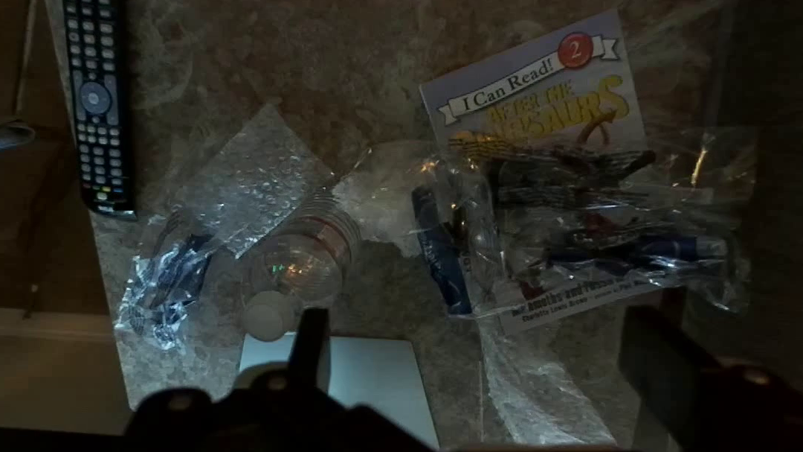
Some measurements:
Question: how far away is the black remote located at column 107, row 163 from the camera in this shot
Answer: 48.2 cm

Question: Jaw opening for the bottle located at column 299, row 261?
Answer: 6.3 cm

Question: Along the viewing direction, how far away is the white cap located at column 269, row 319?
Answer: 31.3 cm

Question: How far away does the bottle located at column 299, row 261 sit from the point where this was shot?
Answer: 34.8 cm

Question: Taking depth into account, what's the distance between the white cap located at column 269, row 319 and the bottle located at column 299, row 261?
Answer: 5.0 cm

